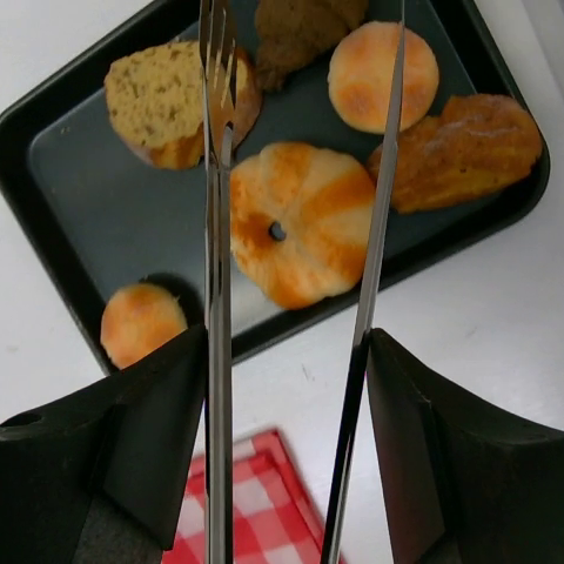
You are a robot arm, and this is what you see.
How far is the fingertip position from the small round roll at x=143, y=316? [centimetres]
Answer: 20.2
Which is nearer to the fingers' tips: the black tray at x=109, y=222 or the round bun at x=310, y=190?
Answer: round bun
